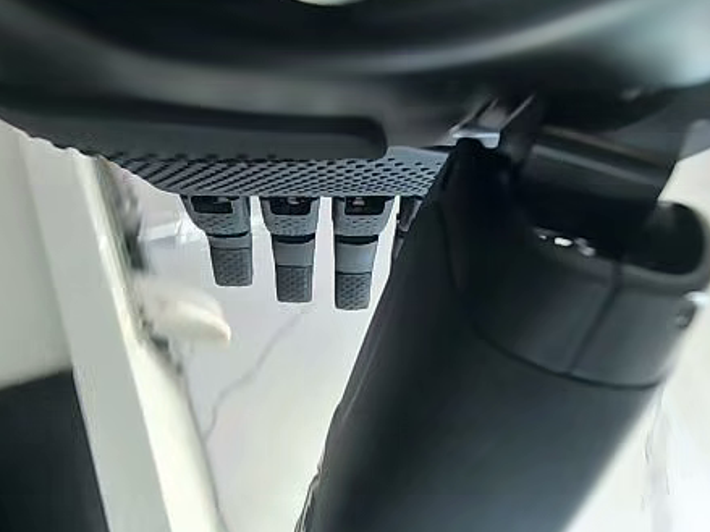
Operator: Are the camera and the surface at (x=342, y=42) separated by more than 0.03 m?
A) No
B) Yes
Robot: B
